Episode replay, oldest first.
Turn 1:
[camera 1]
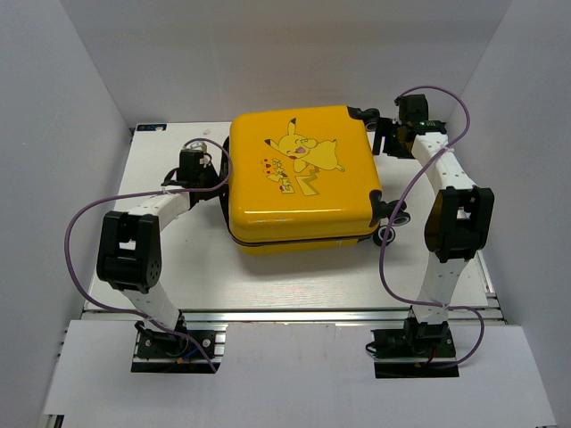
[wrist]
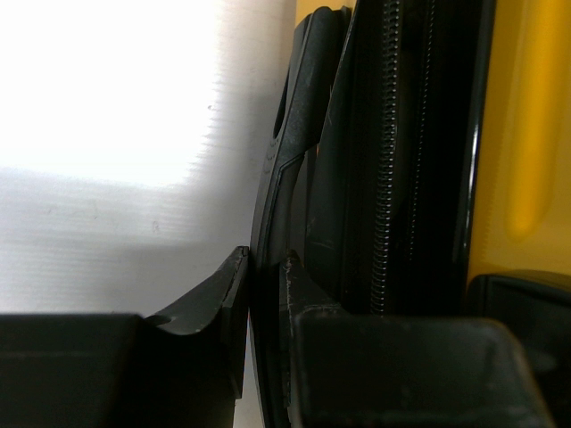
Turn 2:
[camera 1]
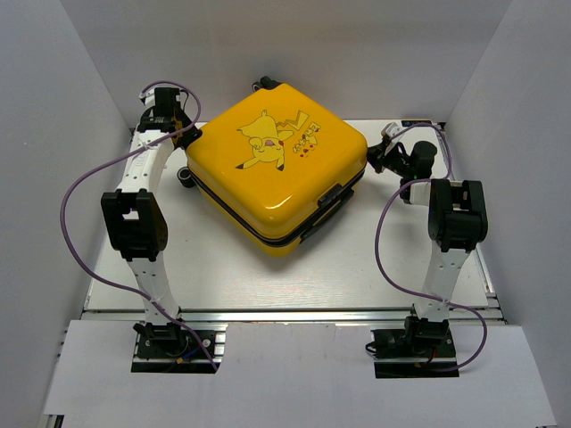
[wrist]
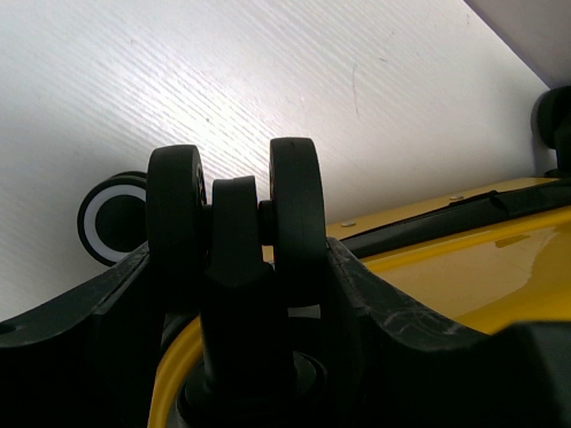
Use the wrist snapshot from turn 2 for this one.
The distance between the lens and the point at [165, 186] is 12.4 centimeters.
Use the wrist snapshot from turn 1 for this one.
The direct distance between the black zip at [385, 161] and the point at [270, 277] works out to 5.8 centimeters.
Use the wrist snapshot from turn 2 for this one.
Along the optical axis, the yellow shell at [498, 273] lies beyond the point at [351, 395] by 13.0 centimeters.
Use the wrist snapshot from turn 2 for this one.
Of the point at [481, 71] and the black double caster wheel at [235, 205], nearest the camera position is the black double caster wheel at [235, 205].
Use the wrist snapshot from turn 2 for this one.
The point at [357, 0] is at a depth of 32.6 centimeters.
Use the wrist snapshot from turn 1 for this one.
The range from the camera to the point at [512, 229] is 9.1 centimeters.
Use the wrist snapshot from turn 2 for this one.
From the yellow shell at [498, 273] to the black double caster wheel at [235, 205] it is 13.8 centimeters.
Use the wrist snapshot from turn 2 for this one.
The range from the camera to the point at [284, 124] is 32.1 centimeters.
